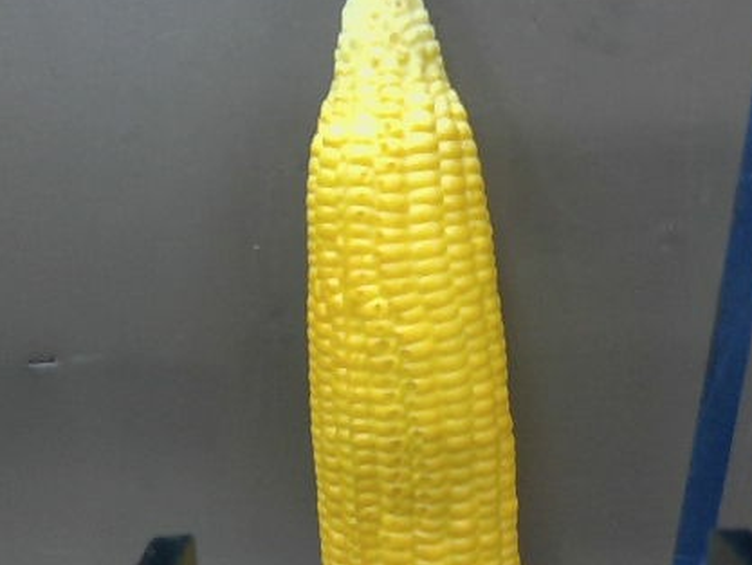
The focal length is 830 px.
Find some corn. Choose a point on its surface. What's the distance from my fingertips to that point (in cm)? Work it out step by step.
Where the fingertips would meet: pixel (444, 551), depth ≈ 16.0 cm
Corn: pixel (413, 439), depth ≈ 19.0 cm
Ahead = object depth − fingertip depth = 19.0 − 16.0 = 3.0 cm
Right of the fingertips ≈ -0.5 cm
Down from the fingertips ≈ -1.5 cm
Straight-line distance = √(ahead² + right² + down²) = √(3.0² + (-0.5)² + (-1.5)²) = 3.4 cm
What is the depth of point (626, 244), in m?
0.214
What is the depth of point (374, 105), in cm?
18.3
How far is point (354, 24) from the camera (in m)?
0.185
